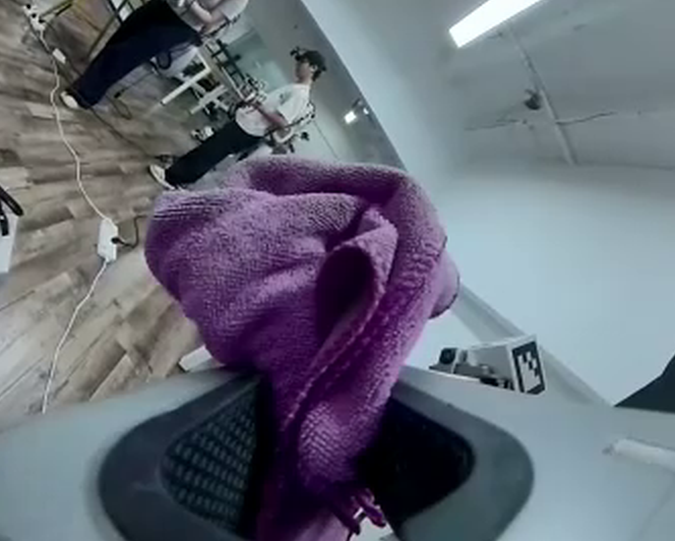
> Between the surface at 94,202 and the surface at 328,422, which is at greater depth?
the surface at 94,202
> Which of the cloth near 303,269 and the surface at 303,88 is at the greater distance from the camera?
the surface at 303,88
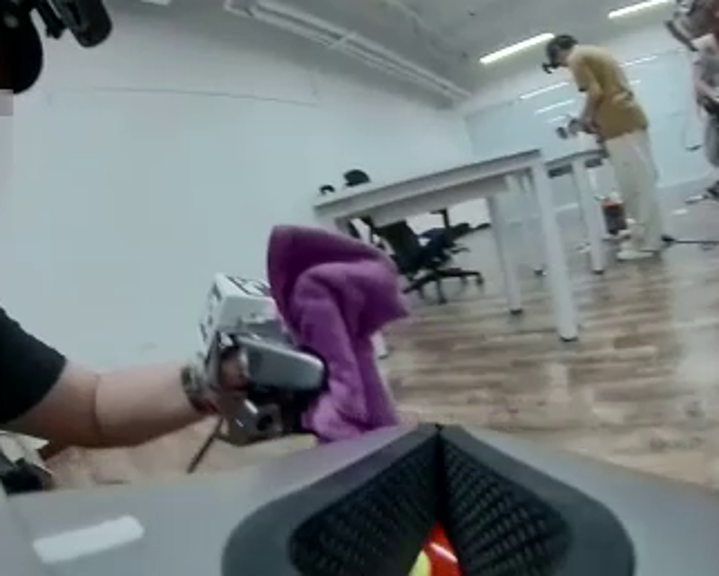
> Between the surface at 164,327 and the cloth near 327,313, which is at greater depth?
the surface at 164,327
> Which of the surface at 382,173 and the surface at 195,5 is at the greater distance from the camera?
the surface at 382,173
